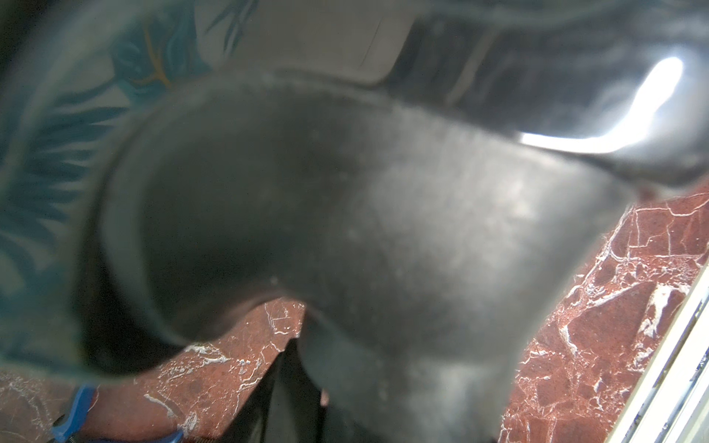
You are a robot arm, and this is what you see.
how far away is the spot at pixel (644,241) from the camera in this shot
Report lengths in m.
0.253 m
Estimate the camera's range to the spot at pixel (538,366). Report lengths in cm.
26.3 cm
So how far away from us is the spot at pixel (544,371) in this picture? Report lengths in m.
0.264 m
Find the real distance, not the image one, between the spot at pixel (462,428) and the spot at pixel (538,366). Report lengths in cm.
28.4 cm
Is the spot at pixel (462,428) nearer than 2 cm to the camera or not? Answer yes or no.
No
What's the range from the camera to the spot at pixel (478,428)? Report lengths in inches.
2.3 in
